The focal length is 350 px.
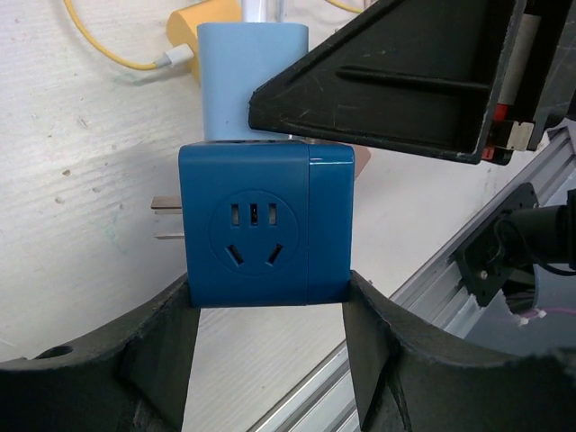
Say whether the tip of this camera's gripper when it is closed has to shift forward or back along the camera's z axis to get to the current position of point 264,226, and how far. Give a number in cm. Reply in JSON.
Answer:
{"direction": "back", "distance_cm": 2.5}

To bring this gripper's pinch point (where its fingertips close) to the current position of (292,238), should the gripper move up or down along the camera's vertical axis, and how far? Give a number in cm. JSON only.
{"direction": "up", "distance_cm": 1.8}

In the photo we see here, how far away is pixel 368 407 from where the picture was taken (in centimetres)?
10.5

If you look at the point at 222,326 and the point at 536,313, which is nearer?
the point at 222,326

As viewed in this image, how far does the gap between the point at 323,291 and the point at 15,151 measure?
16.6 cm

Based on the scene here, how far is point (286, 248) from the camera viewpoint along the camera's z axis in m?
0.126

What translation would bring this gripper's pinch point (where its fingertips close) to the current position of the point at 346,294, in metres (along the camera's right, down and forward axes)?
(0.028, 0.004, -0.016)

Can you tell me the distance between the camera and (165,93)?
0.709 ft

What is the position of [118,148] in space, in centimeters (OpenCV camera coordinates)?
(-10.0, -4.0, 19.8)

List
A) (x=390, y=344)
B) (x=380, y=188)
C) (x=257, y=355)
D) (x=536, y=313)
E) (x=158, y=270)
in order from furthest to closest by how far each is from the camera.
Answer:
(x=536, y=313)
(x=380, y=188)
(x=257, y=355)
(x=158, y=270)
(x=390, y=344)

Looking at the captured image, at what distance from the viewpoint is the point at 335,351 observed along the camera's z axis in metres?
0.265

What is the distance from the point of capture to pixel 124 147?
0.200m

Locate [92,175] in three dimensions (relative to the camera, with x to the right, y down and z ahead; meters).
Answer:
(-0.110, -0.023, 0.189)

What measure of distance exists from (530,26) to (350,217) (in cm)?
8.2

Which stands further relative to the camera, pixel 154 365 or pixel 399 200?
pixel 399 200

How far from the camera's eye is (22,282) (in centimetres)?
16.8

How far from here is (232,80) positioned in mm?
126

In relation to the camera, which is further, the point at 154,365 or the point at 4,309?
the point at 4,309

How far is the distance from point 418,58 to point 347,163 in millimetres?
41

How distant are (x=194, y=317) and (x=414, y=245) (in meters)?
0.250

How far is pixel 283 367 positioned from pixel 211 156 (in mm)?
176

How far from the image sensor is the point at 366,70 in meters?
0.118

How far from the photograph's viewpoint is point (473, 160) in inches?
4.45

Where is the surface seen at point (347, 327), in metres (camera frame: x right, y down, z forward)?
(0.021, 0.042, 0.137)

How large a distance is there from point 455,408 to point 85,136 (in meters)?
0.208

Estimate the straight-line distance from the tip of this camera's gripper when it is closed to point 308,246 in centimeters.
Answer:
2.9

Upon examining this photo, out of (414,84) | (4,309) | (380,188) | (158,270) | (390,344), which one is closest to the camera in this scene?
(390,344)
